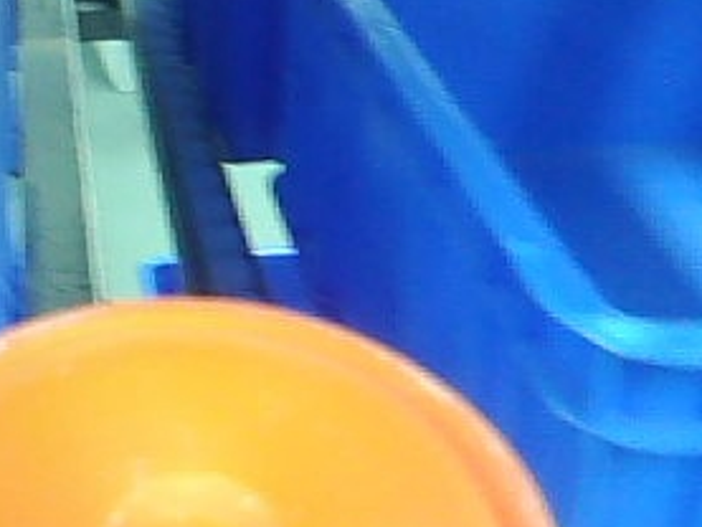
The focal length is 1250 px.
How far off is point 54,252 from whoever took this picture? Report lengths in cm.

Looks like 58.1 cm.

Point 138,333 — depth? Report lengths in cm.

9.3 cm from the camera.

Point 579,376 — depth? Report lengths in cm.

Maybe 30.7 cm.

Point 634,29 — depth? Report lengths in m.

Roughly 0.696 m.

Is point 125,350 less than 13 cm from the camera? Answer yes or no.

Yes.

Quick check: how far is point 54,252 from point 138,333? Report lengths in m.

Just about 0.503 m.

